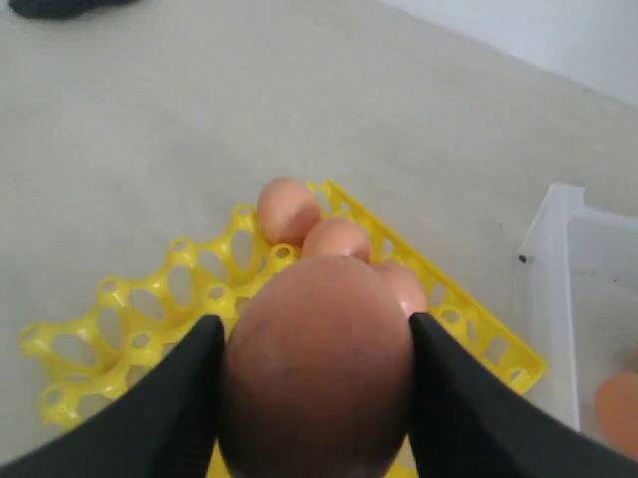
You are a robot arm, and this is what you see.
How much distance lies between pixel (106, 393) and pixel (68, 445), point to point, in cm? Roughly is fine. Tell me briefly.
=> 22 centimetres
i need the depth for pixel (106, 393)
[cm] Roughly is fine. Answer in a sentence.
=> It's about 26 centimetres away.
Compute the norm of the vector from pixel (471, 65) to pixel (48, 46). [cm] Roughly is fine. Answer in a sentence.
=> I get 49 centimetres.
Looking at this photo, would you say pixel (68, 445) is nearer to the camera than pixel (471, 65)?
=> yep
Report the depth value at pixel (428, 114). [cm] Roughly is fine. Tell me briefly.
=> Around 48 centimetres.
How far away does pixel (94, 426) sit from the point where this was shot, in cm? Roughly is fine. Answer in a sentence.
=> That's 7 centimetres.
